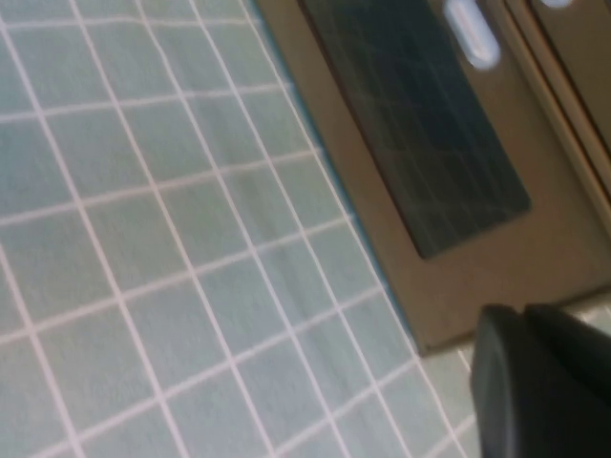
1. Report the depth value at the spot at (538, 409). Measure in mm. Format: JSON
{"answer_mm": 70}
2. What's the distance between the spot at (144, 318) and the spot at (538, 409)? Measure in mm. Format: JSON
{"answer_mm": 220}
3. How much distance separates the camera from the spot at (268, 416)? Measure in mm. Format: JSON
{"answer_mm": 280}
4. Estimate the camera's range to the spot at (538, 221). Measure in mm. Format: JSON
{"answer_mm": 278}
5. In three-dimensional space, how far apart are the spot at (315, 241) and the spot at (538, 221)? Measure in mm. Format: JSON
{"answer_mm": 122}
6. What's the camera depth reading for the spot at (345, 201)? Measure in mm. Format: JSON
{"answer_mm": 365}
